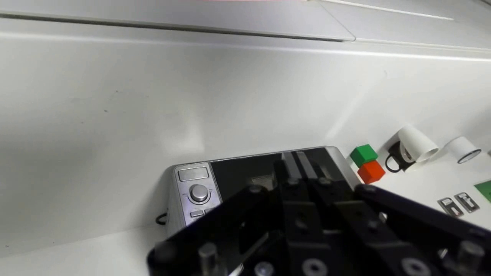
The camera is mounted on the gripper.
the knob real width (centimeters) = 3.5
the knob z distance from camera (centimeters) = 49.8
